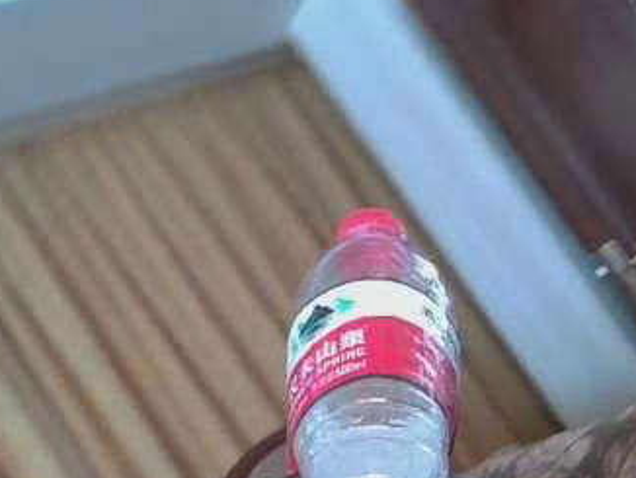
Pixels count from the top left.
Q: Report the depth value at pixel (572,14). Report lengths in metres.
A: 2.26 m
Q: Distance, pixel (461,143) to pixel (572,14) (metres)?
A: 0.50 m
Q: Pixel (461,63) — depth (metres)?
A: 2.10 m
Q: What's the distance from my viewpoint to pixel (461,143) (metres)?
A: 2.19 m
Q: If you stretched a string from pixel (494,59) straight to pixel (12,361), how long would it be (metres)?
A: 1.48 m
